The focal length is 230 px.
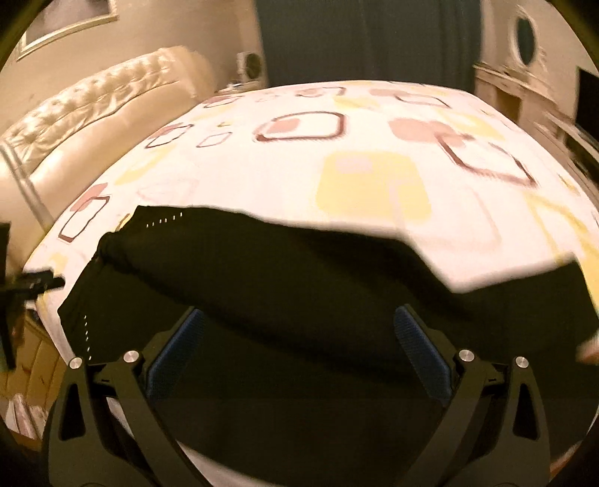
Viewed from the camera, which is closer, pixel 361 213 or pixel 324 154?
pixel 361 213

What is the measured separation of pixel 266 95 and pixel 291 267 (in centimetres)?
123.1

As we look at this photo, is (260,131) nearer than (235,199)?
No

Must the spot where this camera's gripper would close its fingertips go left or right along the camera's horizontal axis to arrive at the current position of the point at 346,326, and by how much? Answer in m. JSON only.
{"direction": "right", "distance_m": 0.038}

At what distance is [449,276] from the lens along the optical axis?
0.214 meters

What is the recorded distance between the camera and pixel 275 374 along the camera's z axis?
0.563ft

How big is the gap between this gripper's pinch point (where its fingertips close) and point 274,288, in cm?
8.9

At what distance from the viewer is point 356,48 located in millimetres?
1936

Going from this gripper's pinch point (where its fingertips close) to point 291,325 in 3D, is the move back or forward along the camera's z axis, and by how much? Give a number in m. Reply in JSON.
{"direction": "forward", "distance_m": 0.058}

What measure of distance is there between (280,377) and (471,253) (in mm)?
256

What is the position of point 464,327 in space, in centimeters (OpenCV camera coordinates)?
(15.7, 8.1, 16.6)

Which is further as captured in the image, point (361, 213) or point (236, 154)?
point (236, 154)

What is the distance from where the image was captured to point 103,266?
30.2cm

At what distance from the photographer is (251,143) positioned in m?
0.556

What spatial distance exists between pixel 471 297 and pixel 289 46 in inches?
124.55

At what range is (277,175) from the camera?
1.345 ft

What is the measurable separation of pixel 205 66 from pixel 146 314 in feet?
6.584

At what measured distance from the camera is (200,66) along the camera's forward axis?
4.313 ft

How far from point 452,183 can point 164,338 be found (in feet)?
1.388

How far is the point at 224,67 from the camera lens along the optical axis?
1957mm

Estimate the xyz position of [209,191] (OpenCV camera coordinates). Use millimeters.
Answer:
(-172, -97, 414)

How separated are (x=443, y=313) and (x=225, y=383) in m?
0.210

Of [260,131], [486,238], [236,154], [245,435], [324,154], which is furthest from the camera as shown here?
[260,131]

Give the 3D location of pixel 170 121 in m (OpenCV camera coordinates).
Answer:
(-0.811, -0.758, 1.147)

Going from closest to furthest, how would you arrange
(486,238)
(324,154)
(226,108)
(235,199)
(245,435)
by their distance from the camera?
(245,435)
(486,238)
(235,199)
(324,154)
(226,108)

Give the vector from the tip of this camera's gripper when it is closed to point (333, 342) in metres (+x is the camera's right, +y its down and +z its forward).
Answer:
(0.027, 0.046, 0.046)

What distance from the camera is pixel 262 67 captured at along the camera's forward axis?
2.306m
